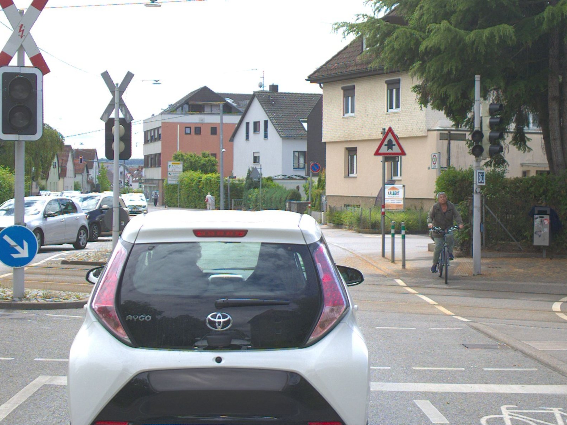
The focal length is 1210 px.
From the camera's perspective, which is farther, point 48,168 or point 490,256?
point 48,168

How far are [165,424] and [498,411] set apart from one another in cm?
386

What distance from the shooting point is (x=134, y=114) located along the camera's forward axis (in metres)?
29.4

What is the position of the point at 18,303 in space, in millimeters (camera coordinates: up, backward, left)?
(-1216, -16210, 3546)

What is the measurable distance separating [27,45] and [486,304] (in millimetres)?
8349

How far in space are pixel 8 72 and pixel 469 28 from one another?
1217cm

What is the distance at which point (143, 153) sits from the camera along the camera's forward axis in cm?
2968

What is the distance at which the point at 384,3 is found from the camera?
90.9 feet

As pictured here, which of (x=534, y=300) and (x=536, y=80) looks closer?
(x=534, y=300)

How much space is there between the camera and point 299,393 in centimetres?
613

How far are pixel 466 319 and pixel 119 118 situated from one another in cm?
1426

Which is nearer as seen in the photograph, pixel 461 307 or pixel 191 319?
pixel 191 319

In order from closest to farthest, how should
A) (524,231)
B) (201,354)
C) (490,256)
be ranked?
(201,354) → (490,256) → (524,231)

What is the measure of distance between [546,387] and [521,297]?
10.9m

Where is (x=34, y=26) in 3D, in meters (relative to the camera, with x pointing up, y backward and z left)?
(2.56, -16.75, 3.44)

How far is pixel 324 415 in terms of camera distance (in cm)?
607

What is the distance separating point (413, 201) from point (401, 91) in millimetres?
5743

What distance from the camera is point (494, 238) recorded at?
28207mm

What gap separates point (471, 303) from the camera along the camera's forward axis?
19717mm

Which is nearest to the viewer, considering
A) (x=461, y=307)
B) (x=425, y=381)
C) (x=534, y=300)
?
(x=425, y=381)

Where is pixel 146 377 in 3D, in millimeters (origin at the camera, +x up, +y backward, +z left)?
(-823, -6087, 686)

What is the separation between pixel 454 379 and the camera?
10.9m

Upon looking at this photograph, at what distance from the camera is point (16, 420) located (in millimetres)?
8387
